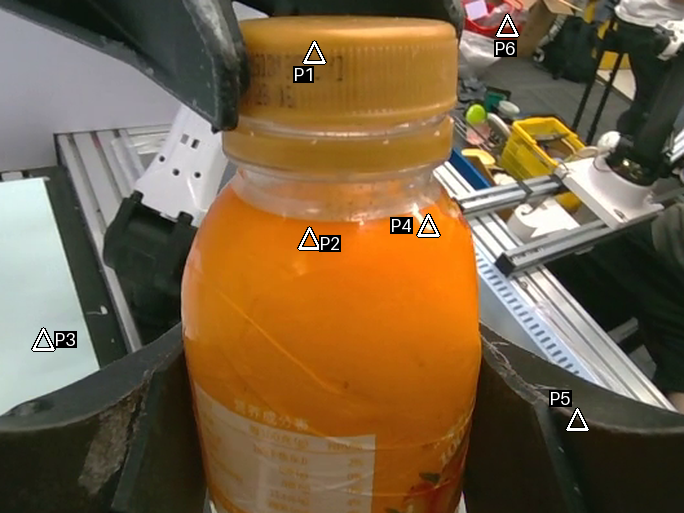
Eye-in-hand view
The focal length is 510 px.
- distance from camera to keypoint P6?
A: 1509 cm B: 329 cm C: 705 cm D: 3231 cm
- B
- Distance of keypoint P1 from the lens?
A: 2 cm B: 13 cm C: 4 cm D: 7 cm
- D
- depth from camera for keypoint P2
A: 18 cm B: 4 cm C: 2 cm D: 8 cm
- D
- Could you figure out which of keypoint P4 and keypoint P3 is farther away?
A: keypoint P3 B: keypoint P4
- A
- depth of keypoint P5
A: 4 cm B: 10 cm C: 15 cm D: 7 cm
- D
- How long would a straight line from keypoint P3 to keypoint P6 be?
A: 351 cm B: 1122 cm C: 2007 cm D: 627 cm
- A
